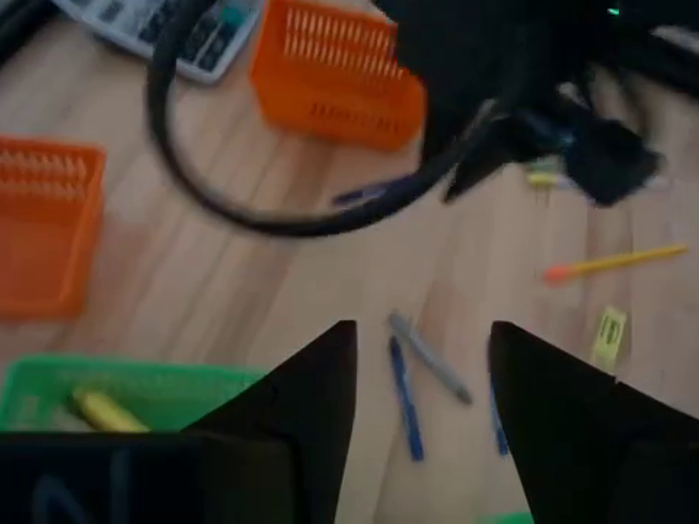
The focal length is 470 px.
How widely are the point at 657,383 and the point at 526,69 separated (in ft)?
1.067

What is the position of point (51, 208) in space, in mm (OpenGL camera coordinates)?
(-211, 38, -352)

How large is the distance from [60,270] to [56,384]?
3.73 inches

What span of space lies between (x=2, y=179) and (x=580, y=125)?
36.2 cm

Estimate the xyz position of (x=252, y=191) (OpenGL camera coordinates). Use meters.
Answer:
(-0.078, 0.058, -0.394)

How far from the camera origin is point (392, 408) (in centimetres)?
33.3

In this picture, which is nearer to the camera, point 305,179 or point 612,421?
point 612,421

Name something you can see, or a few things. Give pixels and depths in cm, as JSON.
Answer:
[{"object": "yellow stick", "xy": [104, 411], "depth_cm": 28.2}]

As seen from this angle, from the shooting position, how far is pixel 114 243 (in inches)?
13.94

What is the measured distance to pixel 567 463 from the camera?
0.069 m

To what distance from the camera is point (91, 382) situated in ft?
0.915

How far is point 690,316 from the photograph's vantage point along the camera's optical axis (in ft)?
1.361

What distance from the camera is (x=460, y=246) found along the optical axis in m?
0.405

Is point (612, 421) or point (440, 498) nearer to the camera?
point (612, 421)

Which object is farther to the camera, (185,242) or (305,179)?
(305,179)

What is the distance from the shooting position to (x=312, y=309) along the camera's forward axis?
1.170ft

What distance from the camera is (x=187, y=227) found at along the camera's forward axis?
369 mm

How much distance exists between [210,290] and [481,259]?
0.222 metres
